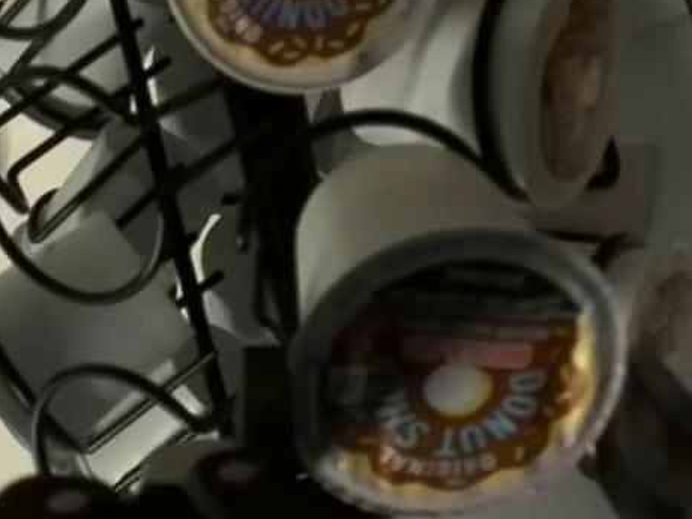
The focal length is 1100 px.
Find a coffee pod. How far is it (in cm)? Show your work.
Location: (458, 348)
Edge pixels: (299, 330), (623, 330)
Size in pixels = 623 - 299 = 324 px
True size ~ 4.2 cm
Depth = focal length * true size / size in pixels = 1100 * 4.2 / 324 = 14.3 cm
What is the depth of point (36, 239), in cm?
26.3
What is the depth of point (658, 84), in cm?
89.2
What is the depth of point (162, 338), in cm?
25.6
